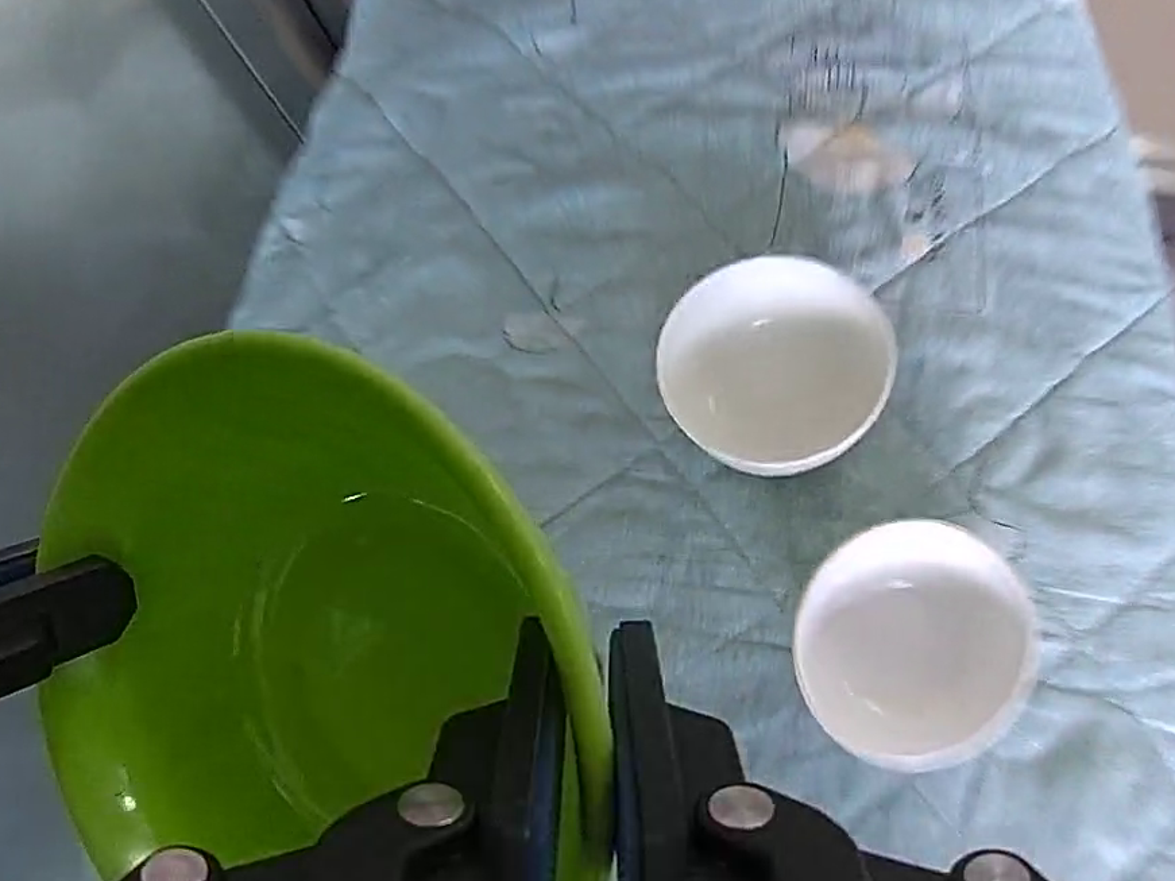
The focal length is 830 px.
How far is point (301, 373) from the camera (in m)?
0.124
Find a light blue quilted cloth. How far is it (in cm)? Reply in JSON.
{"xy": [545, 135], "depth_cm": 52.9}
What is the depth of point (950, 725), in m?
0.309
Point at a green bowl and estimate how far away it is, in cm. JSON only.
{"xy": [335, 568], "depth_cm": 16.2}
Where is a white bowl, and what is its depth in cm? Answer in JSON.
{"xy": [777, 355], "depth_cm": 40.6}
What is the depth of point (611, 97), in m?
0.530
